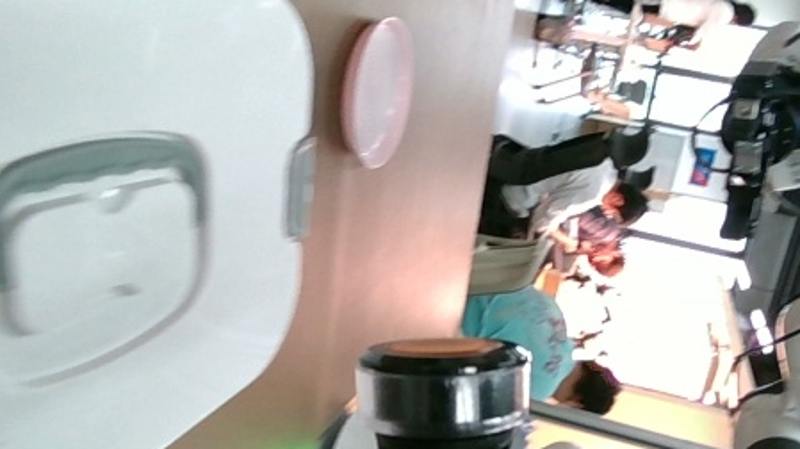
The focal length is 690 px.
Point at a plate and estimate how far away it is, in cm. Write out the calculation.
Location: (378, 72)
Opposite edges: (369, 168), (385, 19)
Span in the image = √((385 - 369)² + (168 - 19)²) = 150 px
Actual span ≈ 17.7 cm
Distance = focal length · actual span / span in the image = 690 · 17.7 / 150 = 81.4 cm
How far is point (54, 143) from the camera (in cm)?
24.0
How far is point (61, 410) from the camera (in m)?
0.271
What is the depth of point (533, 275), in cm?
215.5
